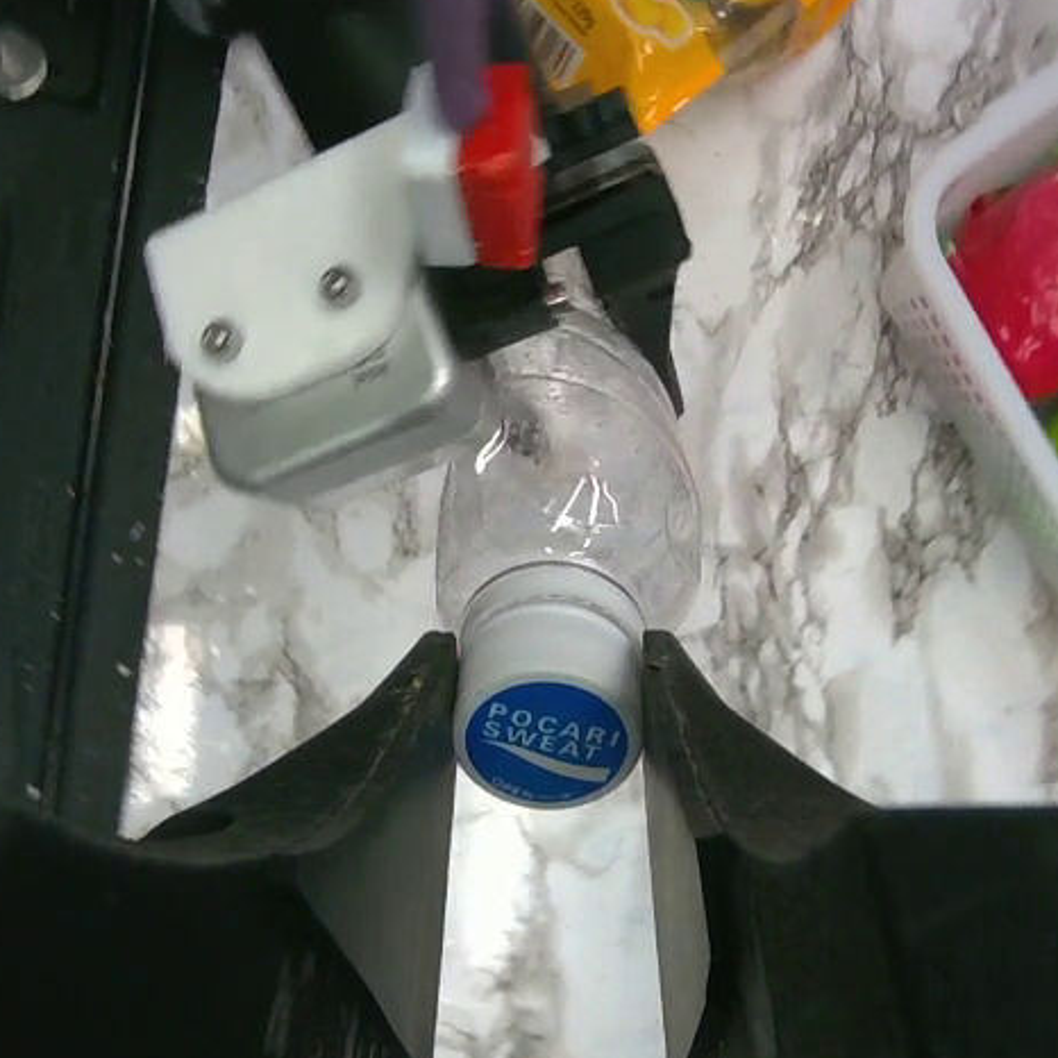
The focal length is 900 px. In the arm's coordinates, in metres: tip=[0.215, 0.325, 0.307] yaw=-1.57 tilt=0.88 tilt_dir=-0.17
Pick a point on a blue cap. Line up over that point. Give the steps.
Blue cap: pixel (550, 741)
Spot straight below the gripper: (457, 572)
Gap right in the image ≈ -0.005 m (measured in the arm's xy plane; from this camera angle, the point appears right of the landing spot)
Gap up in the image ≈ -0.009 m
Image right, in the arm's axes = (cos(yaw), sin(yaw)) = (cos(-1.57), sin(-1.57)) = (0.001, -1.000)
Image up, in the arm's axes = (-sin(yaw), cos(yaw)) = (1.000, 0.001)
Move = gap right * image right + gap up * image up = -0.005 * (0.001, -1.000) + (-0.009) * (1.000, 0.001) = (-0.009, 0.005) m
Target = tip + move = (0.215, 0.325) + (-0.009, 0.005) = (0.206, 0.330) m
Length of the move = sqrt((-0.009)^2 + 0.005^2) = 0.010 m
Lined up before the move (within 0.02 m)? 0.010 < 0.02, so yes
